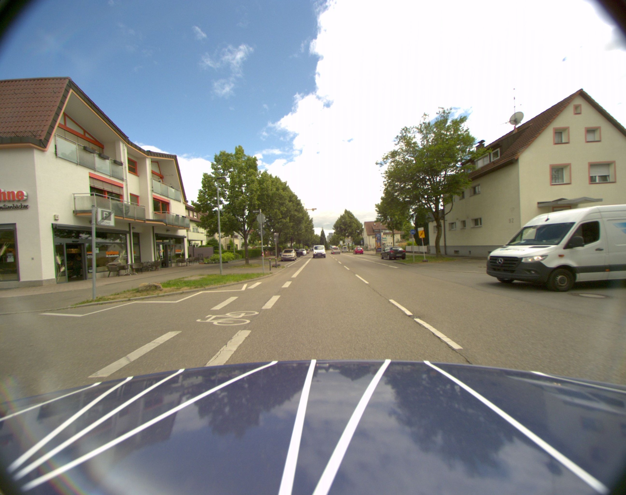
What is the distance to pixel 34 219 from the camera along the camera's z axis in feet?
34.4

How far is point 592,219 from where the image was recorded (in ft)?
21.7

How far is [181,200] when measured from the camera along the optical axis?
22603 mm

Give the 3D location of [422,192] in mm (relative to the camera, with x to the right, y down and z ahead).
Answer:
(8701, -4611, 17658)

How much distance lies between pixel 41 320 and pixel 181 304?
337 centimetres

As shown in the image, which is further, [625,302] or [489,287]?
[489,287]

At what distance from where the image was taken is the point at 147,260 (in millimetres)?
18149

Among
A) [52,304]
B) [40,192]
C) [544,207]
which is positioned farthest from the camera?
[544,207]

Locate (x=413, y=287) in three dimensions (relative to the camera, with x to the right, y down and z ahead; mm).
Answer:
(3878, 1462, 8599)

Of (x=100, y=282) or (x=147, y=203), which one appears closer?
(x=100, y=282)

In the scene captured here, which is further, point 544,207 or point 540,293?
point 544,207

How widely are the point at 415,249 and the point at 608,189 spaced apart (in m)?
19.2

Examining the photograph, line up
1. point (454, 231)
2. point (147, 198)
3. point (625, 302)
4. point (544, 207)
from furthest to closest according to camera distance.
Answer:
1. point (454, 231)
2. point (147, 198)
3. point (544, 207)
4. point (625, 302)

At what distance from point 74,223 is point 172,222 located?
23.8 ft

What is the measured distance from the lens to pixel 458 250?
22.3 meters

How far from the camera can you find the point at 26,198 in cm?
1041

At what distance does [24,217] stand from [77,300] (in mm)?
6679

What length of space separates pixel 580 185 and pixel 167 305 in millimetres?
24713

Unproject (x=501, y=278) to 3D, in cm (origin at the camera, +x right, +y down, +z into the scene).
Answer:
(635, 95, 747)

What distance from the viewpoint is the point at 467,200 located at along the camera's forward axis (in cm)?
2034

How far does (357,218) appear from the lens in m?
65.0

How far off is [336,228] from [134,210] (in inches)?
2149

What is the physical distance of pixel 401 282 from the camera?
964 cm
